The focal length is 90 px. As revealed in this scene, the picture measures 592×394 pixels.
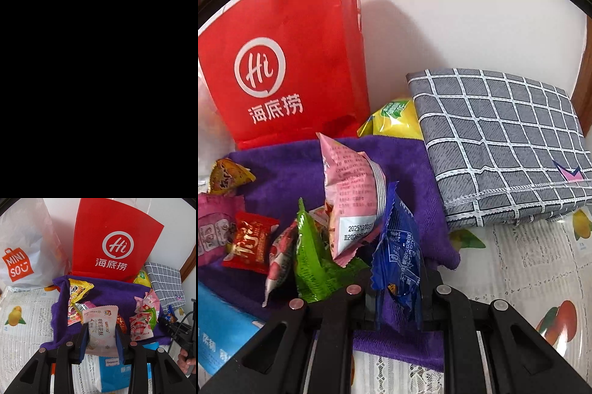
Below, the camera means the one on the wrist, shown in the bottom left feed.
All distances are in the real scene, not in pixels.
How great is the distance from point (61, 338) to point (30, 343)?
9.1cm

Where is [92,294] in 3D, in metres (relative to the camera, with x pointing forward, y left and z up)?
(0.284, 0.017, 0.003)

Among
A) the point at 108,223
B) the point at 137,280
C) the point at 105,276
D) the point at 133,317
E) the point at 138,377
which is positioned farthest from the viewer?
the point at 137,280

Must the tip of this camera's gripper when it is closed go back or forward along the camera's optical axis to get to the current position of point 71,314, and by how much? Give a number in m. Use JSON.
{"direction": "forward", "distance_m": 0.085}

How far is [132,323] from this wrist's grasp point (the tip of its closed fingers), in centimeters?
13.6

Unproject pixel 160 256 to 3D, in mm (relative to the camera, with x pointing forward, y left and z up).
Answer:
(353, -308, 205)

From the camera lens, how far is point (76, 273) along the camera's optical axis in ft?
0.90

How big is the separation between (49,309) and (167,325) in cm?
32.2

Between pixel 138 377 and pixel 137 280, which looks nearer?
pixel 138 377

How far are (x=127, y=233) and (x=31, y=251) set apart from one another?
0.23 m

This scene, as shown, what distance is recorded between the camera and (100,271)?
0.28 meters

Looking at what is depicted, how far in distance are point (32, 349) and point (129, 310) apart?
0.976 ft

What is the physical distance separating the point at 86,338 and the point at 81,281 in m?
0.15

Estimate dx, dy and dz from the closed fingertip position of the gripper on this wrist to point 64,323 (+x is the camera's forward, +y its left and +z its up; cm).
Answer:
(6.8, 8.2, -1.7)

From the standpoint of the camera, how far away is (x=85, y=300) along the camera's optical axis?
265 mm

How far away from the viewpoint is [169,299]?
32.4 centimetres

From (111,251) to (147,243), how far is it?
11.0 cm

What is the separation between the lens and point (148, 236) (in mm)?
186

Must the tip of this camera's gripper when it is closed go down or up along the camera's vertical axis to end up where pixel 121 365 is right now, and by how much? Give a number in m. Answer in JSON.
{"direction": "down", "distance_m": 0.078}

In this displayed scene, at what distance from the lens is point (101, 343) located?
0.10 m

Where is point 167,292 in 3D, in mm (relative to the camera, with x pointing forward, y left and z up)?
(346, -322, 24)

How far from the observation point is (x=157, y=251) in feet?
1.09

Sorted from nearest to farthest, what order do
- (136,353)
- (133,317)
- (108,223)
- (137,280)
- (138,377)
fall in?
(138,377)
(136,353)
(108,223)
(133,317)
(137,280)

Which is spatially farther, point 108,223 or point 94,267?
point 94,267

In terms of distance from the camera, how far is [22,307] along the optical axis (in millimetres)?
206

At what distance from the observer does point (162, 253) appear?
0.34 meters

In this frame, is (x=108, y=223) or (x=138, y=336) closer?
(x=108, y=223)
